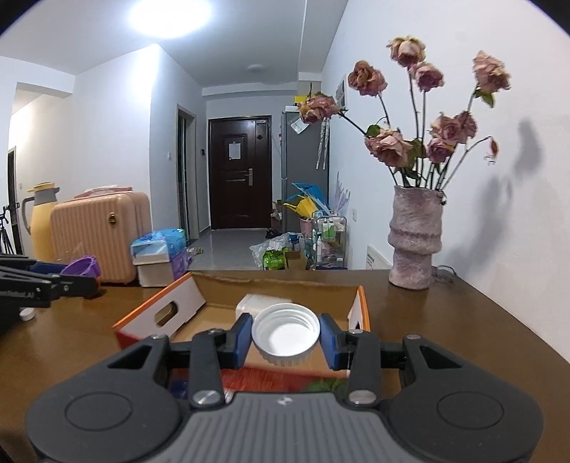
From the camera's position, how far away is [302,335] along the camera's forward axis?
13.4 cm

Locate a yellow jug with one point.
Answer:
[41,214]

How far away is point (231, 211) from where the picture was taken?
16.152 feet

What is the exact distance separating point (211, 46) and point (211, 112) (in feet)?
6.383

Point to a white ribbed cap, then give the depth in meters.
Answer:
(285, 329), 0.139 meters

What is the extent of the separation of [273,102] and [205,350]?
5089 mm

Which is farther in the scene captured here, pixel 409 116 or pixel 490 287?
pixel 409 116

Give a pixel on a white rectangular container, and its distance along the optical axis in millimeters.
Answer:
[249,303], 450 millimeters

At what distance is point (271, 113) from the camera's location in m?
4.357

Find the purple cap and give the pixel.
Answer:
(82, 267)

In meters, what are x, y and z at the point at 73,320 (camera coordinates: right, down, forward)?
(-0.455, 0.135, 0.420)

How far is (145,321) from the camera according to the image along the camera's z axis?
35.6 cm

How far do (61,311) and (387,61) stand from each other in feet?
5.408

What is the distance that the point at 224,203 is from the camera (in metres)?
4.873

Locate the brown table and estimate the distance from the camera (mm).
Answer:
[463, 321], 436 mm

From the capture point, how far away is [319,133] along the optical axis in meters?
2.889

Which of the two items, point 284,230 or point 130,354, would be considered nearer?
point 130,354

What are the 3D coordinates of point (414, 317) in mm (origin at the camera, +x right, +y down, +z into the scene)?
(249, 117, 466)

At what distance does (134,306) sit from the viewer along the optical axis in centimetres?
50.3

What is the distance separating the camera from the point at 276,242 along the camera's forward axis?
2.889m

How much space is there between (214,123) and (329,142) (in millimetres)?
2685

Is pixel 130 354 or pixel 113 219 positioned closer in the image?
pixel 130 354
